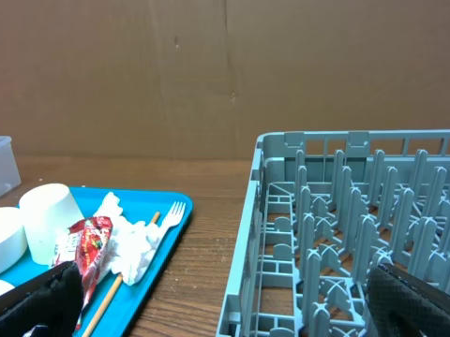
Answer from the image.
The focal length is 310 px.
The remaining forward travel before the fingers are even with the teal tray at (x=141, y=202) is 36.1 centimeters.
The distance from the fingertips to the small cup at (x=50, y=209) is 34.4 centimeters.
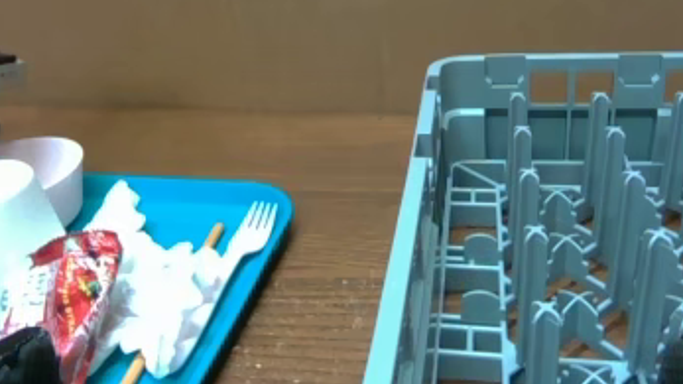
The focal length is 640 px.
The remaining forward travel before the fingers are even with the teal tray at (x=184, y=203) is 36.1 centimeters.
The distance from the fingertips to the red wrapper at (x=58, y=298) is 30.9 centimeters.
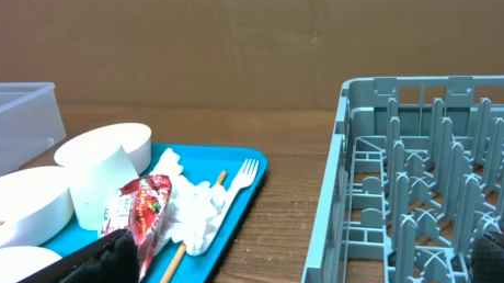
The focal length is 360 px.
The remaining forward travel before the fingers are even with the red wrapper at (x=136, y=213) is 20.6 centimeters.
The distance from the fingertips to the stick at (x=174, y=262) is 28.2 centimeters.
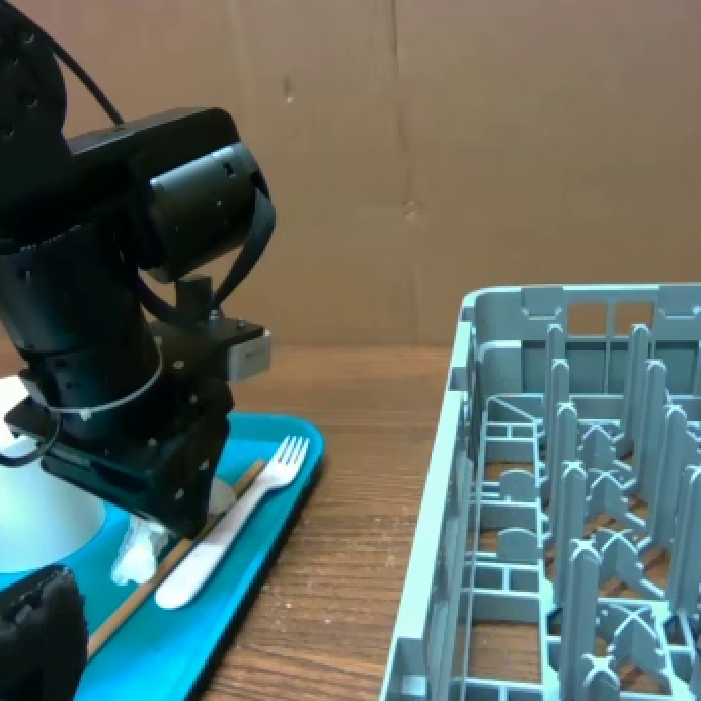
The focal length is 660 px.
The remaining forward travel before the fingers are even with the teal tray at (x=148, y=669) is 15.0 centimeters.
